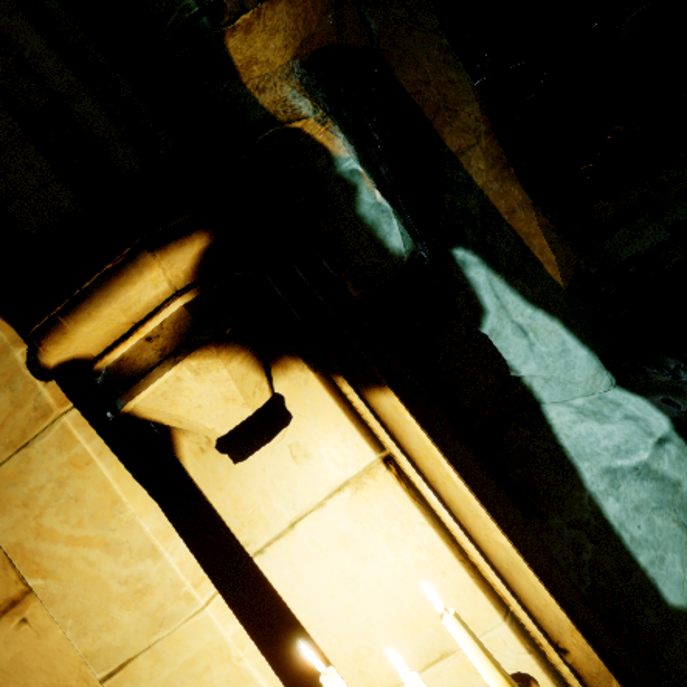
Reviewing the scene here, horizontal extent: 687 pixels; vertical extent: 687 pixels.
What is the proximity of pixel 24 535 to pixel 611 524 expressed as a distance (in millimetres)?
2303

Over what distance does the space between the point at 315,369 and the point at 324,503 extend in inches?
14.5

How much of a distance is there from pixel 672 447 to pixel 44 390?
2.81 metres

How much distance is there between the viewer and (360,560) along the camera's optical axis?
56.3 inches

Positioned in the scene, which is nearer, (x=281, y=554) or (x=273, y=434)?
(x=273, y=434)

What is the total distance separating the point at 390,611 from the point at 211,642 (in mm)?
521

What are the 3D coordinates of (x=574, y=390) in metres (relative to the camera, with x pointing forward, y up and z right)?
(2.85, -0.24, 1.22)

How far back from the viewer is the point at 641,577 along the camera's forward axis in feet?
7.49

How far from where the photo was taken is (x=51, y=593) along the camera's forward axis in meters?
1.45

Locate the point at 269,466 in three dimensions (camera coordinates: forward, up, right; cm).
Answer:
(140, -34, -22)

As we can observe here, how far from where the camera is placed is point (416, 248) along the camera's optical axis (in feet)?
6.74

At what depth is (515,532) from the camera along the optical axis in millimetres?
1589

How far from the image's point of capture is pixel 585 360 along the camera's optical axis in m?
2.81

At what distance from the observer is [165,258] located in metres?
1.00

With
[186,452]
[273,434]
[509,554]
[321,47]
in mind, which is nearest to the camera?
[273,434]

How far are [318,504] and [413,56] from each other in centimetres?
240

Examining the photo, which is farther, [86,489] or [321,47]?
[321,47]

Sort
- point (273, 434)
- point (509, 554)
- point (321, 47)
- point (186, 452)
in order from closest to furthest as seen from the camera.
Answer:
1. point (273, 434)
2. point (186, 452)
3. point (509, 554)
4. point (321, 47)

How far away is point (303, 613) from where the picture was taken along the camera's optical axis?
146cm

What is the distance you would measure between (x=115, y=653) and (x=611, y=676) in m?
1.44

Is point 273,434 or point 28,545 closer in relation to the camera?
point 273,434

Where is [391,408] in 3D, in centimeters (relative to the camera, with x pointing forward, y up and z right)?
(153, -19, 13)

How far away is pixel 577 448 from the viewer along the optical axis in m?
2.58
